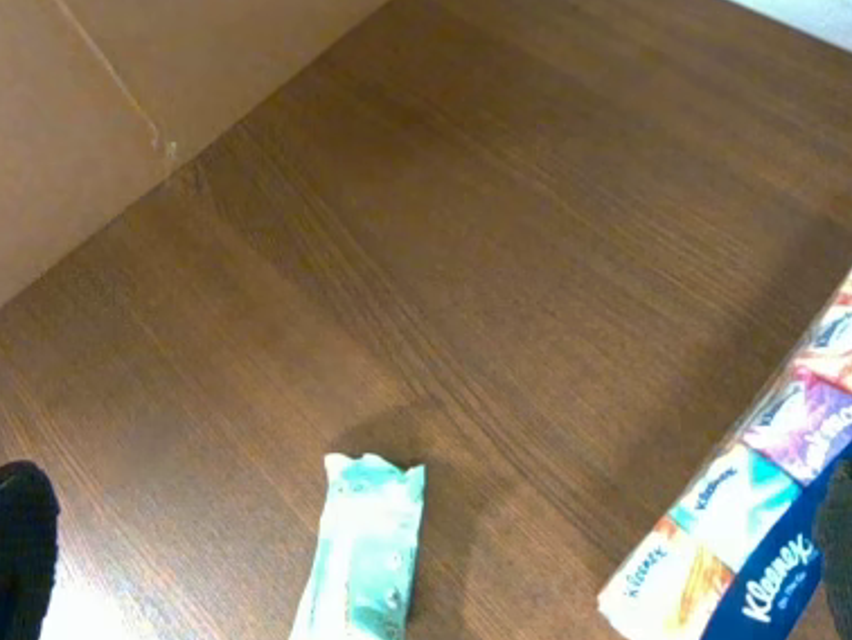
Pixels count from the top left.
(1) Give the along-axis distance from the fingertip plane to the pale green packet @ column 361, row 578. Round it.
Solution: Only counting the approach direction, the pale green packet @ column 361, row 578 is forward of the fingertip plane by 8 in.
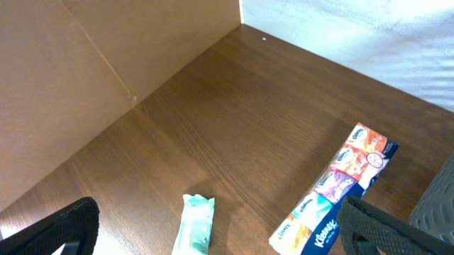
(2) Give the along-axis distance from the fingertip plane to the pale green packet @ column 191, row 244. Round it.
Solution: Only counting the approach direction, the pale green packet @ column 191, row 244 is forward of the fingertip plane by 7 in.
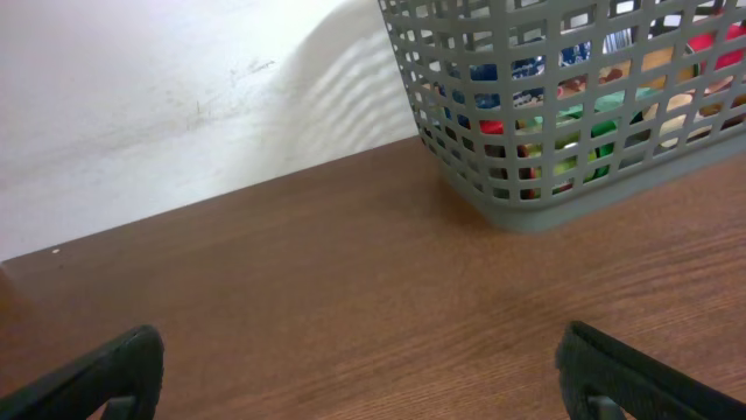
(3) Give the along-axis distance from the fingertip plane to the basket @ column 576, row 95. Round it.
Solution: Only counting the approach direction, the basket @ column 576, row 95 is forward of the fingertip plane by 8 in.
